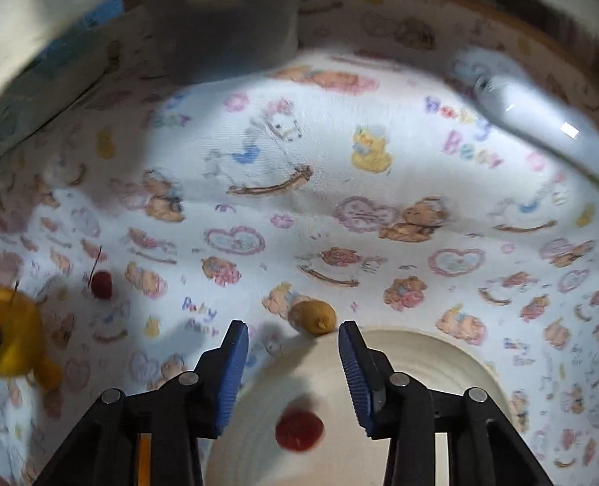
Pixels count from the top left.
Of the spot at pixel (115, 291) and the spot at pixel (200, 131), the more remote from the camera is the spot at pixel (115, 291).
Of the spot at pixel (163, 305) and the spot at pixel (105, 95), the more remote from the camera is the spot at pixel (163, 305).
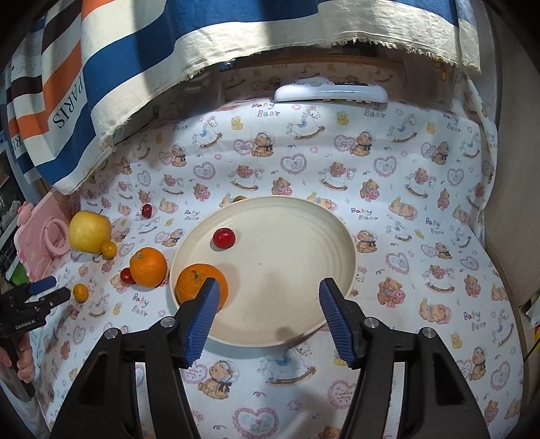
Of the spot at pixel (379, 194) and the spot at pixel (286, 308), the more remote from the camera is the spot at pixel (379, 194).
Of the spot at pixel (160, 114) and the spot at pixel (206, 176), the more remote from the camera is the spot at pixel (160, 114).
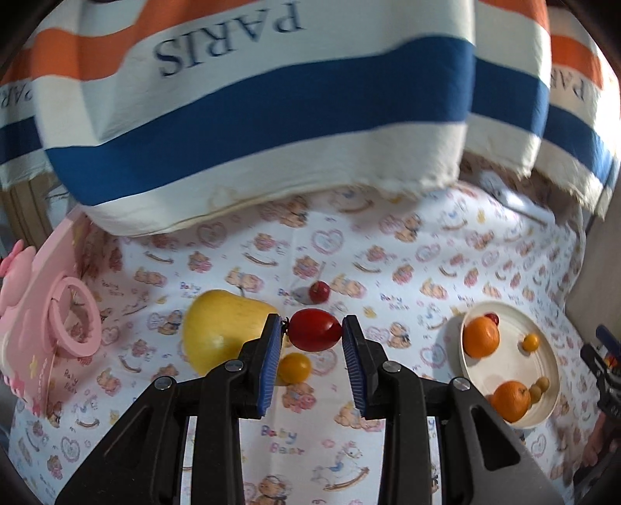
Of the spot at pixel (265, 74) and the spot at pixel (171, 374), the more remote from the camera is the spot at pixel (171, 374).
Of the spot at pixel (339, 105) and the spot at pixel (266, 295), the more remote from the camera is the spot at pixel (266, 295).
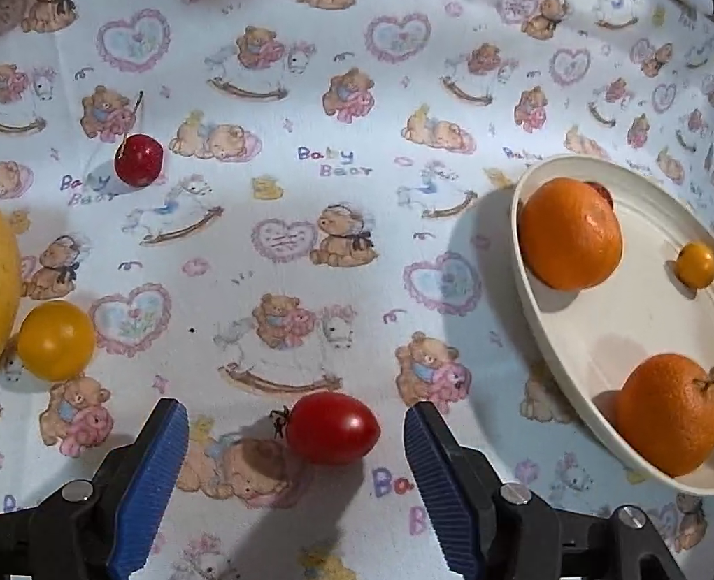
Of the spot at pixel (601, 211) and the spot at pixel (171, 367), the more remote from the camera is the spot at pixel (601, 211).
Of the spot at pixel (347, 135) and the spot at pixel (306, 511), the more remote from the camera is the spot at pixel (347, 135).
